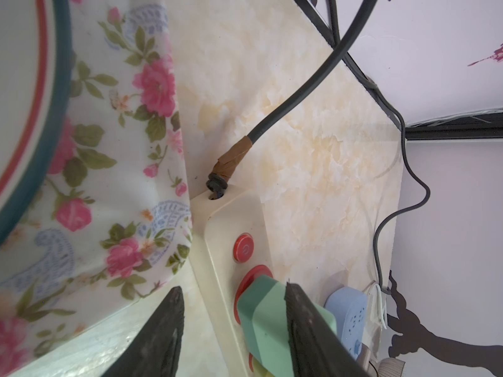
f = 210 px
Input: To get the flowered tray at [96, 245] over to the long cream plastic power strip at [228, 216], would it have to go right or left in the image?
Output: right
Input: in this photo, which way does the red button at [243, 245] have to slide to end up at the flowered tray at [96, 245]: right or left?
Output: left
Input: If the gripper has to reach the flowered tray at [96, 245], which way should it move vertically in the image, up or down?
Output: up
